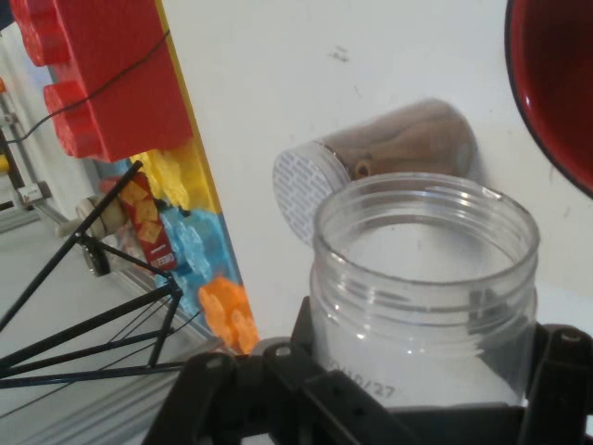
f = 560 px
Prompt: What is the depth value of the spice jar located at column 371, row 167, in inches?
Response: 12.7 inches

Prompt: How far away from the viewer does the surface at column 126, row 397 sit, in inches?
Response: 41.2 inches

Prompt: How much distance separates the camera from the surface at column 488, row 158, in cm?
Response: 35.7 centimeters

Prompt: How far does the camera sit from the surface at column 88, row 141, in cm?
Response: 86.2 centimeters

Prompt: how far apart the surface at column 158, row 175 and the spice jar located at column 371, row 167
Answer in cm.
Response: 79.5 centimeters

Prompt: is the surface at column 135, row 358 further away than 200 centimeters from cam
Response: no

